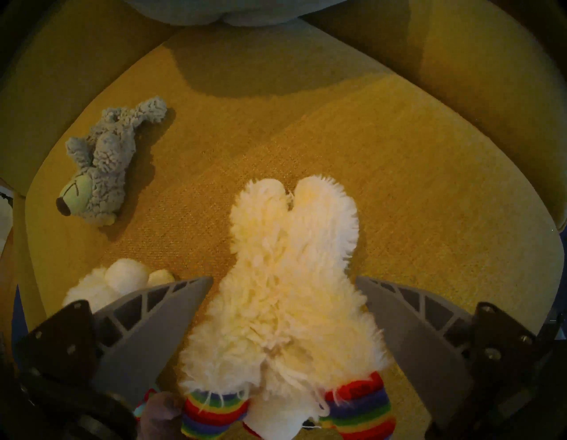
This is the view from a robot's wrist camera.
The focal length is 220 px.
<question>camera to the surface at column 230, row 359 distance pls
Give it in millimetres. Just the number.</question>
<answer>87</answer>
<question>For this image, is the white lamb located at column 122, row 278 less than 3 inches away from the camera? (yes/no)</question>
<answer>no</answer>
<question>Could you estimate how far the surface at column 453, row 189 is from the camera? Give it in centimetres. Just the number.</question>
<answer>16.6</answer>
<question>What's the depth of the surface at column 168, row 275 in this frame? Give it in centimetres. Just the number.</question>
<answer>16.2</answer>
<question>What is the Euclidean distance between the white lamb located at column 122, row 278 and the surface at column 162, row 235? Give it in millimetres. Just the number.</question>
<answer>69</answer>
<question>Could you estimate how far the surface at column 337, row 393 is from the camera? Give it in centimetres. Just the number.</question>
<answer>7.5</answer>
